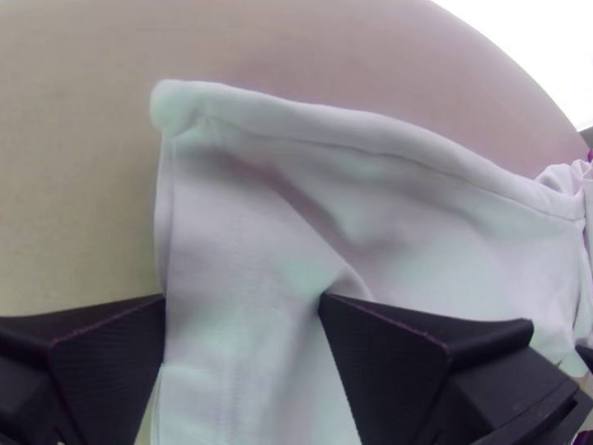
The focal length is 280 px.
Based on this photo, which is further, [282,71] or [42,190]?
[282,71]

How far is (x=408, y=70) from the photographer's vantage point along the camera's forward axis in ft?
0.528

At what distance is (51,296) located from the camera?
0.280 ft

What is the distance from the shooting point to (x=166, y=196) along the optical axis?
0.106m

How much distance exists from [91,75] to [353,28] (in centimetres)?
15.8

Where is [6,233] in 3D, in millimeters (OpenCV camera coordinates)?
(-132, 4, 79)

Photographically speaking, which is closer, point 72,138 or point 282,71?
point 72,138

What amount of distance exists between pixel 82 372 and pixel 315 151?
117 mm

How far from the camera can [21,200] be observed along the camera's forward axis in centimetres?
8.4

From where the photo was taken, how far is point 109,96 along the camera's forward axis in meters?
0.102

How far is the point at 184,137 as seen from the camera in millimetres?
110

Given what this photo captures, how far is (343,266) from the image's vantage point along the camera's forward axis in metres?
0.121

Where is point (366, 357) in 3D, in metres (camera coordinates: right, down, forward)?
(0.022, 0.039, 0.076)

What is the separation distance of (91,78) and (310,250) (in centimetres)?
13.4

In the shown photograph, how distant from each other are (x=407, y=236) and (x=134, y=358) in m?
0.124

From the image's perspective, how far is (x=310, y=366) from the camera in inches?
4.45

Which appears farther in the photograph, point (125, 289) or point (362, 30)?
point (362, 30)

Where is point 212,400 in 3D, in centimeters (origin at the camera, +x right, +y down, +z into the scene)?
(-3.1, 7.3, 9.6)

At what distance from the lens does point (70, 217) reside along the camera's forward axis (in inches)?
3.63

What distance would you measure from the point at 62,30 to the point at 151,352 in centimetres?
18.2

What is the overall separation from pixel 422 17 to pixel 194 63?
0.205 m
